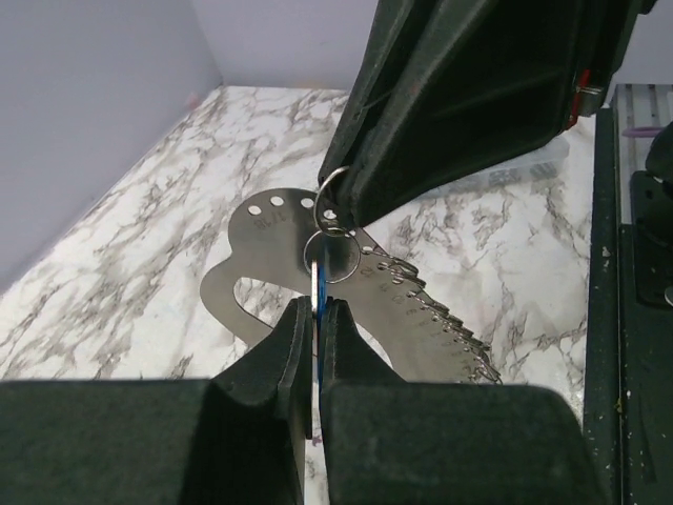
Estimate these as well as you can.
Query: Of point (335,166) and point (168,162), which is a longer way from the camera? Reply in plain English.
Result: In this photo, of point (335,166) and point (168,162), the more distant one is point (168,162).
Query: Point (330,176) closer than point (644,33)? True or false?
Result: true
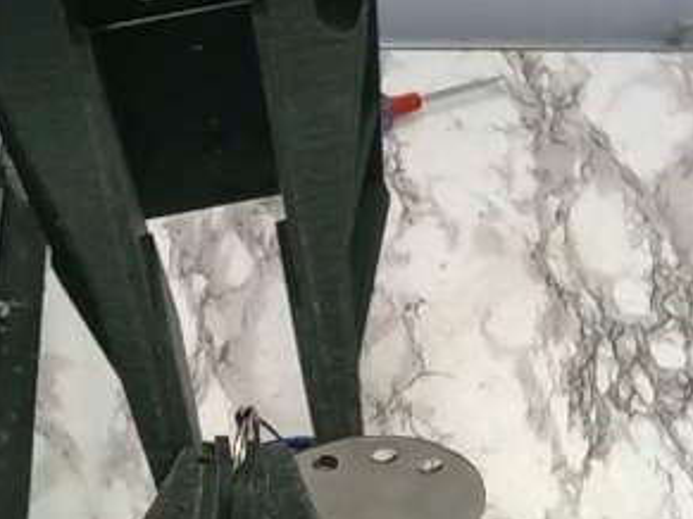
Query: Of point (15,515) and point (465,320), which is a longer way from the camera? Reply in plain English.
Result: In this photo, of point (15,515) and point (465,320), the more distant one is point (465,320).
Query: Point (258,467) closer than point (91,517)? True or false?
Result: true
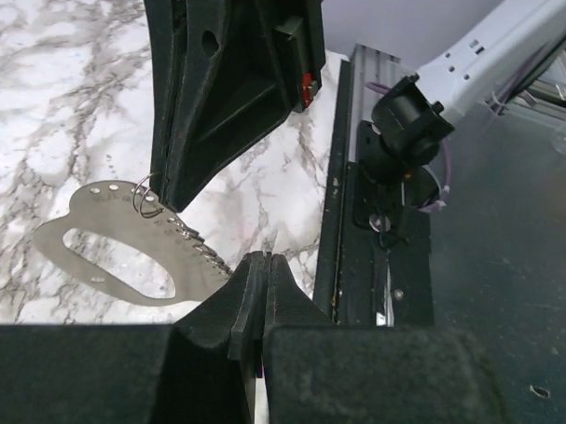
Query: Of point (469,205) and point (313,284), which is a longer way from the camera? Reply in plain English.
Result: In this photo, of point (469,205) and point (313,284), the more distant one is point (469,205).
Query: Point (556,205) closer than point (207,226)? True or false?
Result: false
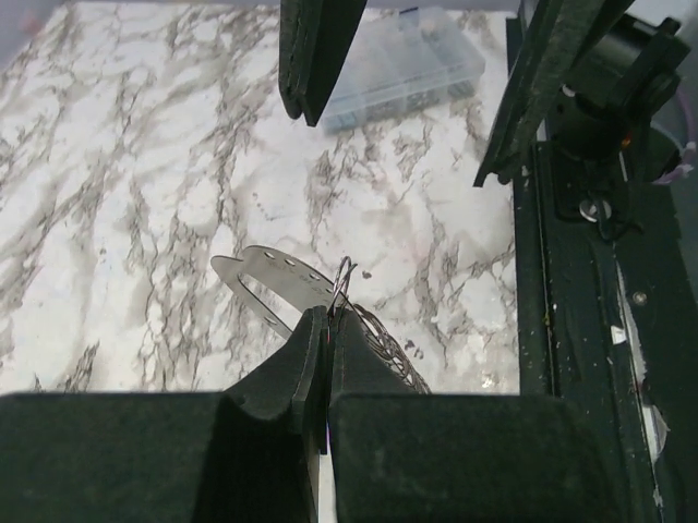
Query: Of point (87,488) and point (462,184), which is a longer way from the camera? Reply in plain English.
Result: In this photo, of point (87,488) and point (462,184), the more distant one is point (462,184).
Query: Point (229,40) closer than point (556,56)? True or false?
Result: false
